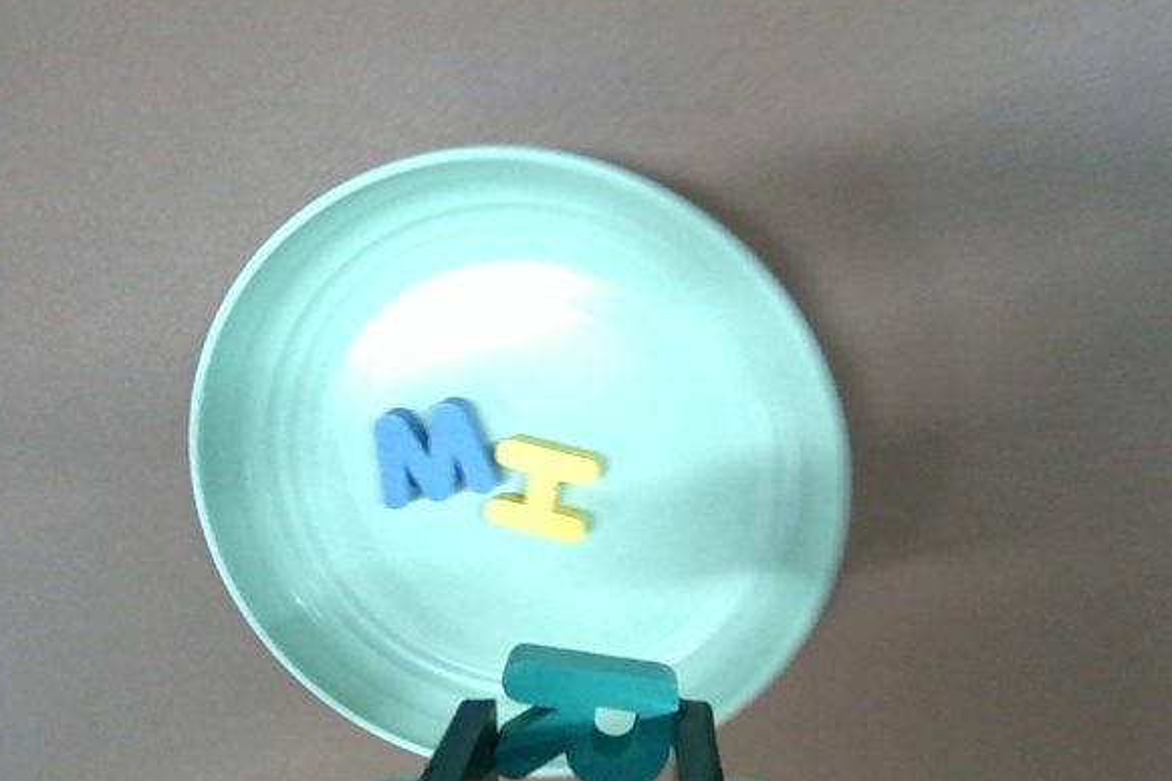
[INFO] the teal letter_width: 2.8 centimeters.
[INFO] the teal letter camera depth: 14.3 centimeters.
